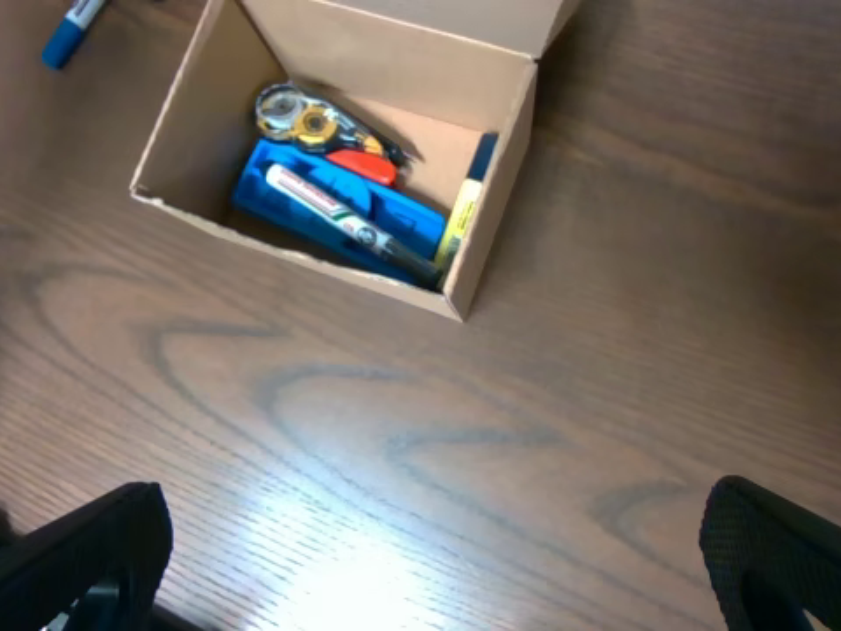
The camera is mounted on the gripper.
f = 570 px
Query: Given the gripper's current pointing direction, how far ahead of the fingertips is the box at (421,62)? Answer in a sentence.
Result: The box at (421,62) lies ahead of the gripper tips, along the gripper axis, by 0.299 metres.
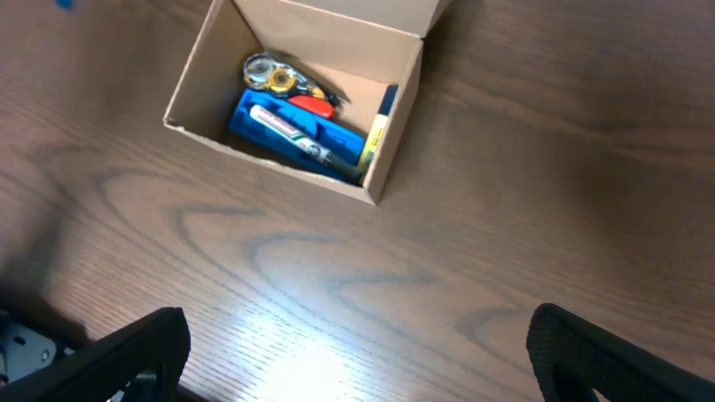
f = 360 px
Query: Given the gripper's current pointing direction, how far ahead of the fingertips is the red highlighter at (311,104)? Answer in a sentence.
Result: The red highlighter at (311,104) lies ahead of the gripper tips, along the gripper axis, by 0.313 metres.
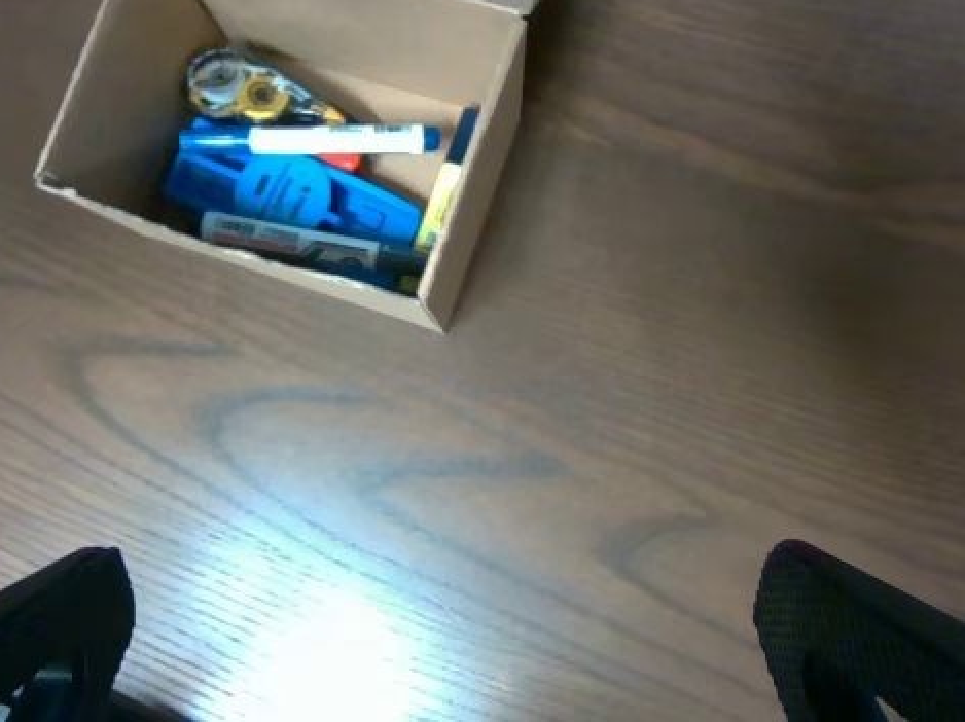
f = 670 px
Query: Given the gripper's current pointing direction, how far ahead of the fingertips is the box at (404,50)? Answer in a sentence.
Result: The box at (404,50) lies ahead of the gripper tips, along the gripper axis, by 0.314 metres.
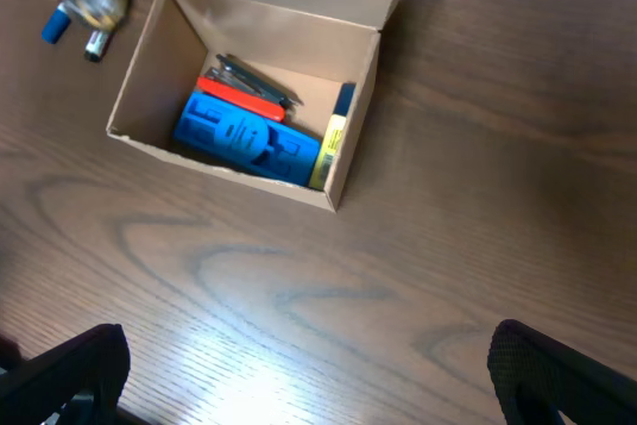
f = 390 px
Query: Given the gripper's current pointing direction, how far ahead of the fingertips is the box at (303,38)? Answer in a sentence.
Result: The box at (303,38) lies ahead of the gripper tips, along the gripper axis, by 0.298 metres.
